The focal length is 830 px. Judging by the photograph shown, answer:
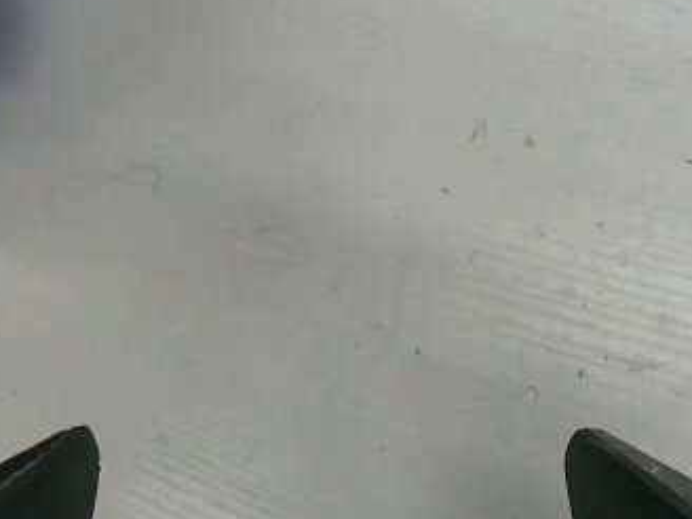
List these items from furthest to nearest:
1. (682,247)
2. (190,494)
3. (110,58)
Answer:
(110,58), (190,494), (682,247)

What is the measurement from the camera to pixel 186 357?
0.260 metres

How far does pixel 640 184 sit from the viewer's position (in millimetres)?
237

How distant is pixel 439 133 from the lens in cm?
25.4

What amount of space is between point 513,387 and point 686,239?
62 mm

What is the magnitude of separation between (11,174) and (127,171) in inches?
1.75

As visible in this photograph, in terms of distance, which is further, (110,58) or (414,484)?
(110,58)

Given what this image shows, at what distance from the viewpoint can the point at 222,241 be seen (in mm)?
264

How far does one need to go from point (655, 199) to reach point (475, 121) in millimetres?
56

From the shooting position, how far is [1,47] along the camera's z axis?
0.298 metres

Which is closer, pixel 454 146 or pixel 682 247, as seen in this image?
pixel 682 247

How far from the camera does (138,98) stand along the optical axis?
28.1cm

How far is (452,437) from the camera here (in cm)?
23.6

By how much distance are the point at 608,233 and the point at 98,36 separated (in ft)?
0.591

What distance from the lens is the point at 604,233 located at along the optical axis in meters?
0.237

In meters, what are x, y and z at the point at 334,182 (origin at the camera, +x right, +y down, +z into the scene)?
(-0.004, -0.023, 0.259)

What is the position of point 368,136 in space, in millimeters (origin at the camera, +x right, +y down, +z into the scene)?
(7, -37, 259)

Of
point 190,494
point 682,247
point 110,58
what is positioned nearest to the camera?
point 682,247

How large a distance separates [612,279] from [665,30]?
0.073 m

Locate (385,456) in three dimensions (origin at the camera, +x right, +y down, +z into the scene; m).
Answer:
(0.011, 0.058, 0.240)

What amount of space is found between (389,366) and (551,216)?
64 mm

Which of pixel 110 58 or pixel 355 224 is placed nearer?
pixel 355 224

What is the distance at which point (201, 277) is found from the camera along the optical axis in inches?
10.40
